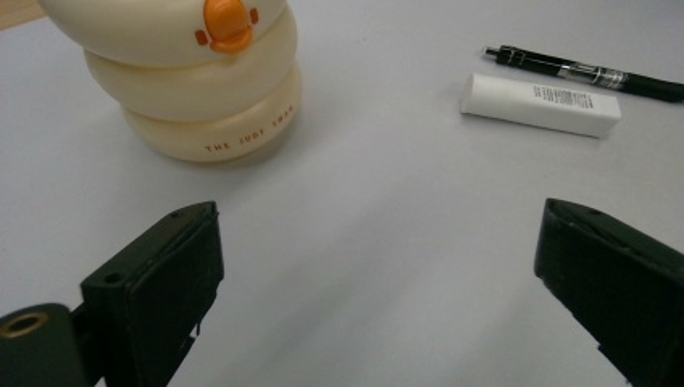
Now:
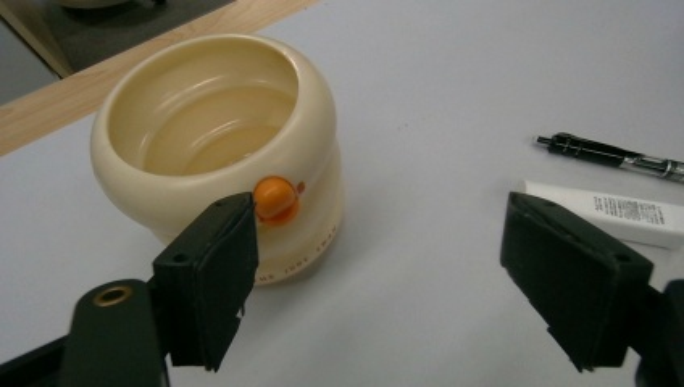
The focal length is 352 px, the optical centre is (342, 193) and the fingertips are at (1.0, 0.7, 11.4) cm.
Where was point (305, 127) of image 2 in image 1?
out of view
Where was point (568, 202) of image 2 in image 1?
[511, 91]
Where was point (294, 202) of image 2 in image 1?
[246, 29]
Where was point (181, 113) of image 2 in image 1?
out of view
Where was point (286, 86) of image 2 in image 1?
out of view
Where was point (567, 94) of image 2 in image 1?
[512, 18]
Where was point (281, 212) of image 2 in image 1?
[232, 33]
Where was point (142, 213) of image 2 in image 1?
[75, 24]
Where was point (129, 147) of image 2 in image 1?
out of view
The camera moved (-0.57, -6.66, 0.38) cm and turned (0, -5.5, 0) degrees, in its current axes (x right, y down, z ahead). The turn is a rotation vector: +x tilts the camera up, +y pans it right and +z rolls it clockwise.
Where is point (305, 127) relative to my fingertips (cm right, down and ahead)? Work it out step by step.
In image 1: out of view, so can't triangulate
Depth by eye ≈ 13.6 cm
Right of the camera = (x - centre x) · depth / focal length = (305 - 342) · 13.6 / 352 = -1.4 cm
Down from the camera = (y - centre y) · depth / focal length = (127 - 193) · 13.6 / 352 = -2.6 cm
From the fingertips = (right, down, depth) - fingertips = (-1.4, -2.6, 13.6) - (1.0, 0.7, 11.4) = (-2.4, -3.3, 2.2) cm
Between the fingers? no
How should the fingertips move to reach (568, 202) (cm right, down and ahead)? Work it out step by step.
In image 1: (511, 91)
Lens distortion: small
With the camera's turn undone = (511, 91) rotated by (0, 5.5, 0) degrees = (555, 86)
Parallax in y = 86 - 202 = -116 px
Pixels from centre = 86 - 193 = -107 px
Depth = (focal length · move down - pixels from centre · move ahead) / parallax = (352 · (-6.66) - (-107) · 0.38) / (-116) = (-2344.32 - (-40.66)) / (-116) = -2303.66 / (-116) = 19.9 cm
Right of the camera ≈ 13.0 cm
Down from the camera ≈ 0.5 cm
From the fingertips = (right, down, depth) - fingertips = (13.0, 0.5, 19.9) - (1.0, 0.7, 11.4) = (12.0, -0.2, 8.5) cm
Between the fingers? no
